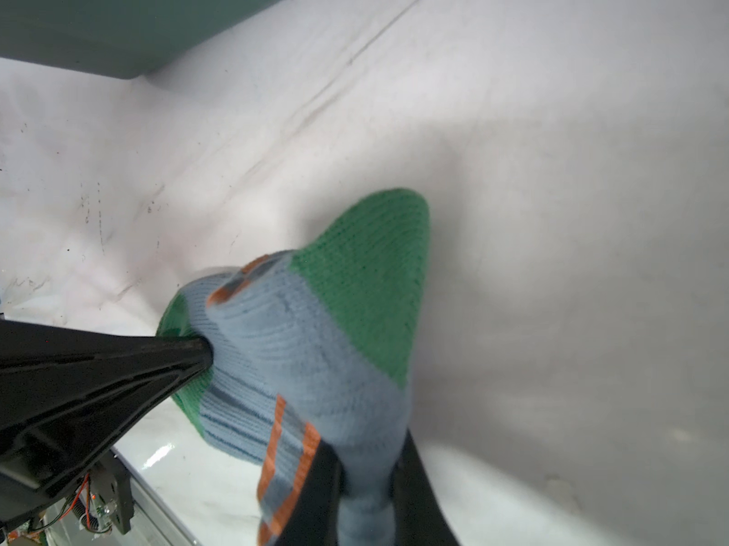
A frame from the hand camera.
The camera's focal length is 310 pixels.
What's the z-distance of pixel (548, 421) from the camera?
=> ~8.6 cm.
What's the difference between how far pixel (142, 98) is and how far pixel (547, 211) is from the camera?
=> ~7.5 cm.
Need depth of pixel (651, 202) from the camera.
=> ~6.3 cm.
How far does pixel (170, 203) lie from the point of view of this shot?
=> ~15.5 cm.
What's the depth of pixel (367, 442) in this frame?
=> ~7.1 cm.
